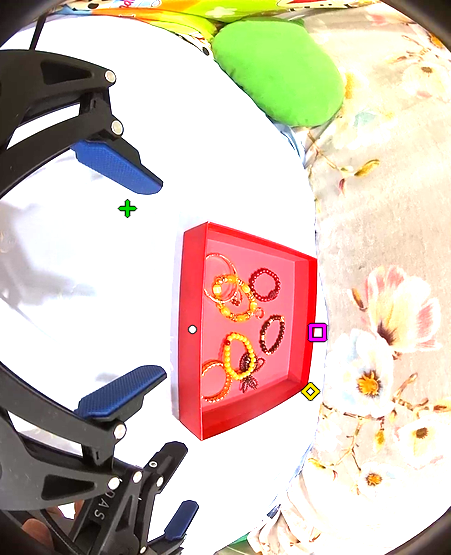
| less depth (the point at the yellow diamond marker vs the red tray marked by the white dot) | The red tray marked by the white dot |
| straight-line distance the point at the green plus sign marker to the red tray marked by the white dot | 14 centimeters |
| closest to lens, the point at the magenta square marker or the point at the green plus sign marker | The point at the green plus sign marker |
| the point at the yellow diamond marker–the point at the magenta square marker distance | 14 centimeters |
